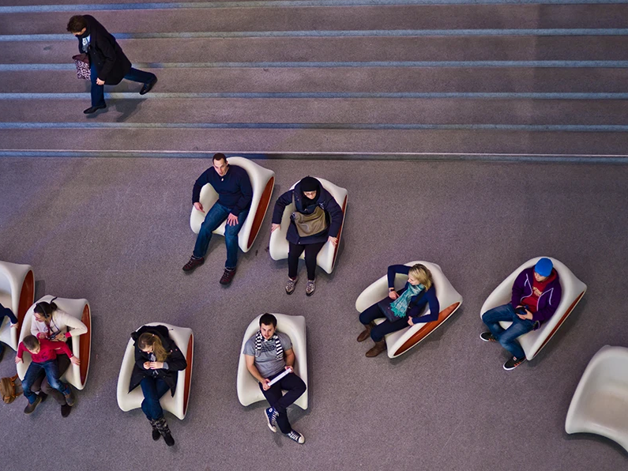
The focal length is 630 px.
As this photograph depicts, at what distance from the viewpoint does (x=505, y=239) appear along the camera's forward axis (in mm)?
5738

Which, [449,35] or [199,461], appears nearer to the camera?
[199,461]

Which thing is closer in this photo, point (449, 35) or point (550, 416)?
point (550, 416)

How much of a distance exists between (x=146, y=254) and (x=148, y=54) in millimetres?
2382

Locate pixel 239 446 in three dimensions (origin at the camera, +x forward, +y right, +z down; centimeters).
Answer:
(510, -60, 171)

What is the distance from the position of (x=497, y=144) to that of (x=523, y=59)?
40.0 inches

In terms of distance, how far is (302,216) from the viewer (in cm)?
530

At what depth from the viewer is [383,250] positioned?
579 cm

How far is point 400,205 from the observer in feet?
19.7

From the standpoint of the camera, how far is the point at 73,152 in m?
6.57

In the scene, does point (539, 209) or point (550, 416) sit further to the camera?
point (539, 209)

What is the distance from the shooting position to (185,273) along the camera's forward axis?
5.84m

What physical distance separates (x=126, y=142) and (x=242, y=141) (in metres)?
1.23

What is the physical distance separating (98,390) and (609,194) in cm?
492

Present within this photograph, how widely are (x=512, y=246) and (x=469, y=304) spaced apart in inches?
27.8

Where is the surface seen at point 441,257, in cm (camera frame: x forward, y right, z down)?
(569, 115, 20)

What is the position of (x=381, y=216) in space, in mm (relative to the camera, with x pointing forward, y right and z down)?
(5978, 634, -183)

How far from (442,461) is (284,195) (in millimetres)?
2495

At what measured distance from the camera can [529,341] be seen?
501 centimetres

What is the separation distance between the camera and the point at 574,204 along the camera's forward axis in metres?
5.87

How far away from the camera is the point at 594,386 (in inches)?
192
